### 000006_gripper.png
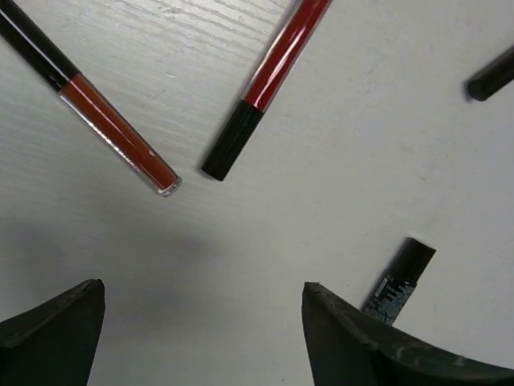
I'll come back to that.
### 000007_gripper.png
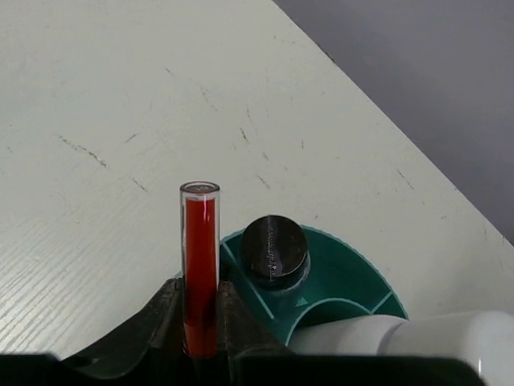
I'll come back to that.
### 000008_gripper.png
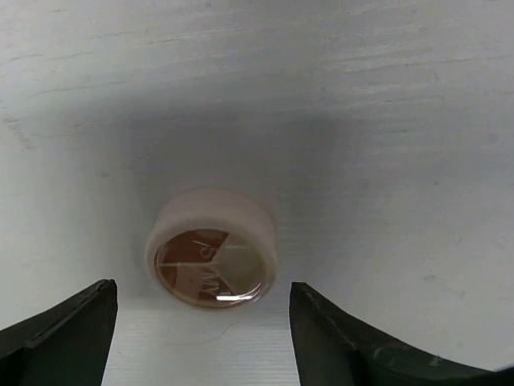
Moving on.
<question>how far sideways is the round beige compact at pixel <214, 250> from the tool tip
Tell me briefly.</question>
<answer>Just about 0.5 cm right.</answer>
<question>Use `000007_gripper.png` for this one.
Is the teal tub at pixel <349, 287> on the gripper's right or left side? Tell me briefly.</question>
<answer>Right, no doubt.</answer>
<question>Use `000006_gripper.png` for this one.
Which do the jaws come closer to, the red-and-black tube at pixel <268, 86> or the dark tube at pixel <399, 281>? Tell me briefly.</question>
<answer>Nearer: the red-and-black tube</answer>
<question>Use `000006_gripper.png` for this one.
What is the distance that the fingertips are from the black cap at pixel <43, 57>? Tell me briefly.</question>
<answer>roughly 11.1 cm</answer>
